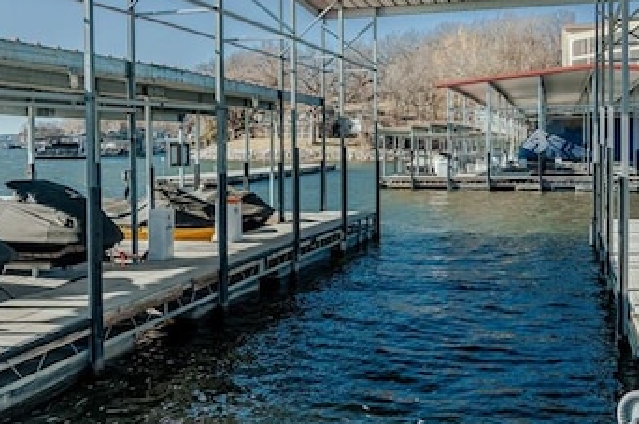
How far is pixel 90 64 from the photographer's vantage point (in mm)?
8190

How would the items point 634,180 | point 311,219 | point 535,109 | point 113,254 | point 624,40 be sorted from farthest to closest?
point 535,109
point 634,180
point 311,219
point 113,254
point 624,40

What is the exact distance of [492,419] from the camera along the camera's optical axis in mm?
7057

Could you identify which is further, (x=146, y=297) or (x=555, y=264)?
(x=555, y=264)

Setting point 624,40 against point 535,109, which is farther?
point 535,109

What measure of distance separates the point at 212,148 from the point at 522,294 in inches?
1926

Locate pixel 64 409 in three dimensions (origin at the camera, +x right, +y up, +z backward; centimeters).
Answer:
(-245, -190, -743)

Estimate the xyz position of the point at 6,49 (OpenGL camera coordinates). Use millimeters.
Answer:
(-4275, 2239, -10212)

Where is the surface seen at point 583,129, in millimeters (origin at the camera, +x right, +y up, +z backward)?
(14025, 4355, -38053)

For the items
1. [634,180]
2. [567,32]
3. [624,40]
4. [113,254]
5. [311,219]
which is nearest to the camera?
[624,40]

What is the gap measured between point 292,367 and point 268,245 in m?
5.13

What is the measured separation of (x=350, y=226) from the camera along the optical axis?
18.1 m

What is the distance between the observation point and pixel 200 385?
27.1 feet

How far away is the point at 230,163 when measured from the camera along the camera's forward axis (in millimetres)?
62096

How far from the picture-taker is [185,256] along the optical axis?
1231cm

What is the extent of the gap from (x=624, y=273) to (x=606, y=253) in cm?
535

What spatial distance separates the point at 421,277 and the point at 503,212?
11.7 m

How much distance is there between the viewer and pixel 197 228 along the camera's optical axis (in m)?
14.7

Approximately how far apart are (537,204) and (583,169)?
785 centimetres

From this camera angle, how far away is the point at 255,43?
1598cm

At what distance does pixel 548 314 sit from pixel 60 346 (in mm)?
6971

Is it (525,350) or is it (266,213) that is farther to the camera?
(266,213)

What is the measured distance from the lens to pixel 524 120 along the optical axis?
1939 inches
